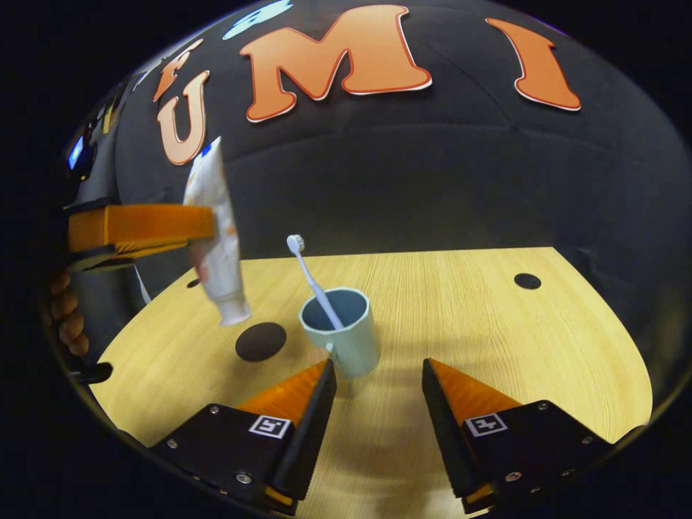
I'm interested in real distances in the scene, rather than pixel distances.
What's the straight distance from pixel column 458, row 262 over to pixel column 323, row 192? 32.7 cm
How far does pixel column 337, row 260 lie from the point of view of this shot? 55.5 cm
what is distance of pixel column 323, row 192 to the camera 46.5 cm
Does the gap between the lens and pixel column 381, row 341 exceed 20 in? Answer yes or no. no
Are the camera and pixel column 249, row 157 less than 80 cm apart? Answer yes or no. yes
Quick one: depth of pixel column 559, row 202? 31.9 cm
